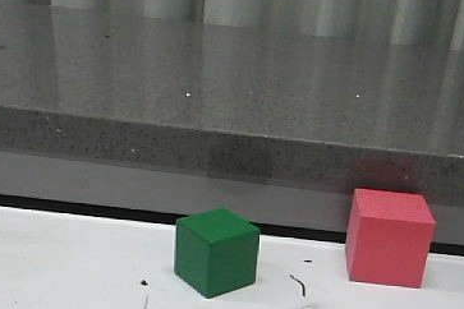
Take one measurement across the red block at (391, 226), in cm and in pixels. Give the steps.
Physical size ≈ 8.0 cm
Edge pixels: (385, 284), (395, 193)
Apparent size = √((395 − 385)² + (284 − 193)²) = 92 px
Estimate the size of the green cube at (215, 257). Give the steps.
Physical size ≈ 6.9 cm
Edge pixels: (214, 295), (218, 210)
Apparent size = √((218 − 214)² + (295 − 210)²) = 85 px
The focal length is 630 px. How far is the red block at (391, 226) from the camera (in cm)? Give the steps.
Distance from the camera = focal length × physical size ÷ apparent size = 630 × 8.0 ÷ 92 = 54.8 cm
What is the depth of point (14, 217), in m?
0.573
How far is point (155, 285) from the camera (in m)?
0.493
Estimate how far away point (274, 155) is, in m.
0.557
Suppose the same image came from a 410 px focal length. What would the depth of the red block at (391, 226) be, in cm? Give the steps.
Distance from the camera = focal length × physical size ÷ apparent size = 410 × 8.0 ÷ 92 = 35.7 cm
